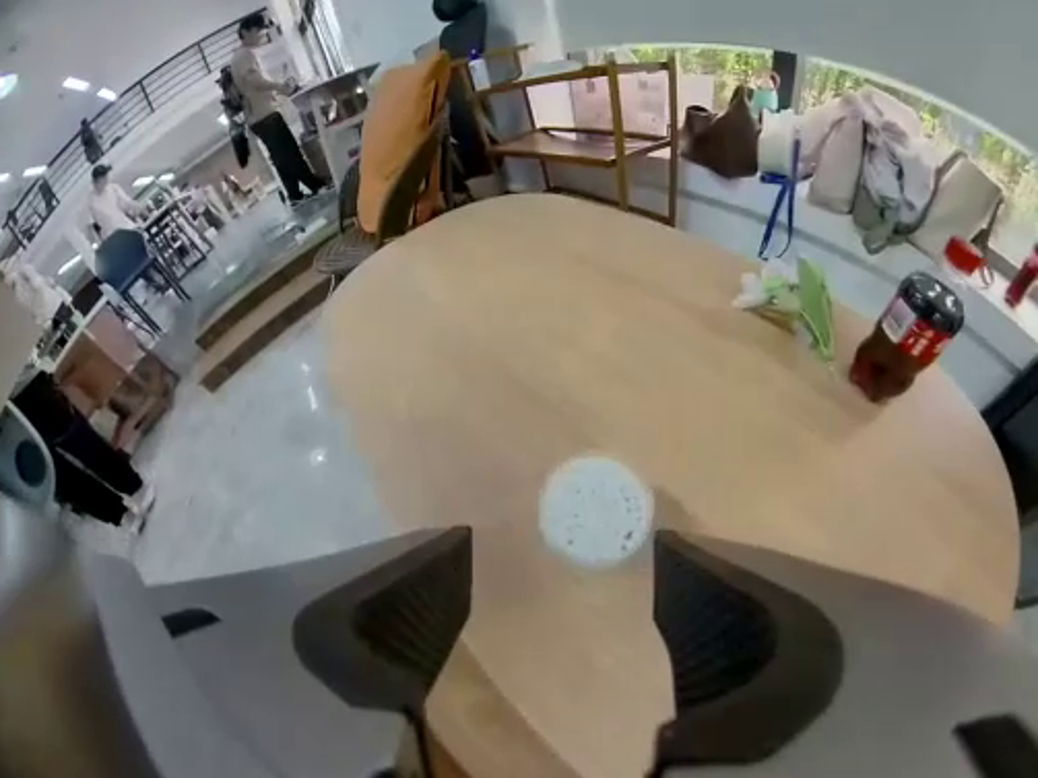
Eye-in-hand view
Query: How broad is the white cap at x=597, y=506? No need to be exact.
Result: Close to 6 cm.
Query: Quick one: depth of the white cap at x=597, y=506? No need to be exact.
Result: 16 cm.
